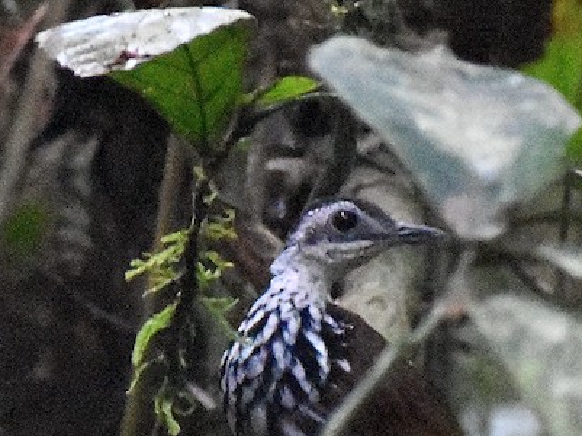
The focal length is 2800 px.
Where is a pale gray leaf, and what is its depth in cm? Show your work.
Location: (453, 124)
Edges: (314, 50), (555, 179)
Size in the image = sqrt((555 - 314)^2 + (179 - 50)^2) = 273 px
Actual size: about 6.5 cm
Depth = focal length * actual size / size in the image = 2800 * 6.5 / 273 = 66.7 cm
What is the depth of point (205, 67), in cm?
86.3
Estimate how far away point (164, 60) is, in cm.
85.7
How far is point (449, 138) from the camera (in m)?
0.66
